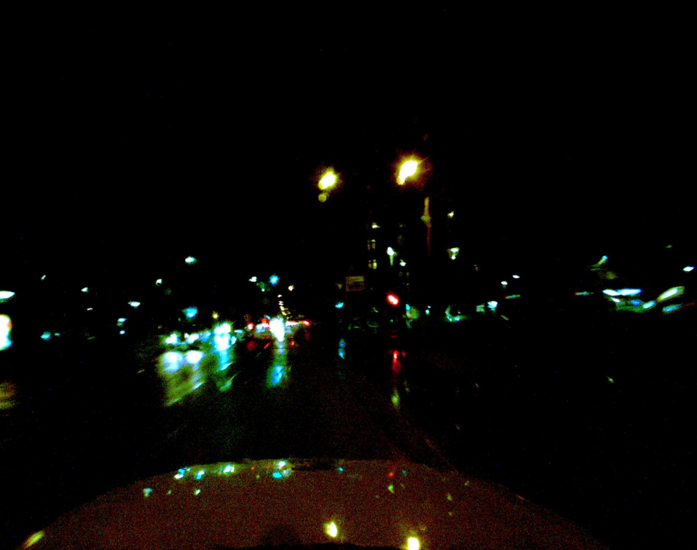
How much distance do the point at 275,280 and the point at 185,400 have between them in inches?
1247

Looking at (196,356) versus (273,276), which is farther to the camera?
(273,276)

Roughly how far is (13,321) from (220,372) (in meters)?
15.4

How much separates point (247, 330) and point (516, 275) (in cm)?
5142

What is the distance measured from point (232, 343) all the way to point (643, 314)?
120 feet

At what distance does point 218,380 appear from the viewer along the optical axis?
8611 mm

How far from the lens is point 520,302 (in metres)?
72.7

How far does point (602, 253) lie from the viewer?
6228cm

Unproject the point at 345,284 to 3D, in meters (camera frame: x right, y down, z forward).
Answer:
(-0.34, 0.71, 29.75)

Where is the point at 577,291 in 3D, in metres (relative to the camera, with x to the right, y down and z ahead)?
(34.23, 2.70, 62.31)

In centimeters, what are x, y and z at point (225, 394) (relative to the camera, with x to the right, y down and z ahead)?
(-241, 231, 699)

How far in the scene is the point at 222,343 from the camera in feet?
85.1

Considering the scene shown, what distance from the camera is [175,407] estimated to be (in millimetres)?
5971

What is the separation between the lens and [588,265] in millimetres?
58256

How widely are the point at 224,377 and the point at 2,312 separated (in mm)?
16342

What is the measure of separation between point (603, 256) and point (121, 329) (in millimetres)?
66427

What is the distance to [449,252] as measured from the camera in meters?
64.5

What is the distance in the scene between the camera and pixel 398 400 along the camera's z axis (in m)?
6.53

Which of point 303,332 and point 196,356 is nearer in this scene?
point 196,356

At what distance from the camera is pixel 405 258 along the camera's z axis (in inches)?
2600
